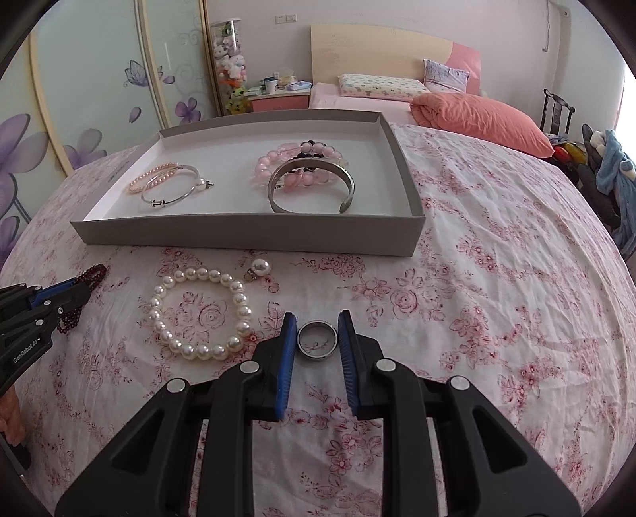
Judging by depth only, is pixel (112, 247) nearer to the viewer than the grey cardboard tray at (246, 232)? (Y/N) N
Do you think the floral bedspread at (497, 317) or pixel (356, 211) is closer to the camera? floral bedspread at (497, 317)
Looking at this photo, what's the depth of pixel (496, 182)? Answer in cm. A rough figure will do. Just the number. 22
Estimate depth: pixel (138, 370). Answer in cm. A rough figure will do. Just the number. 11
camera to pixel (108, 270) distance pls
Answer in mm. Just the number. 157
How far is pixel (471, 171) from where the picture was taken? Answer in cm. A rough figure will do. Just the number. 23
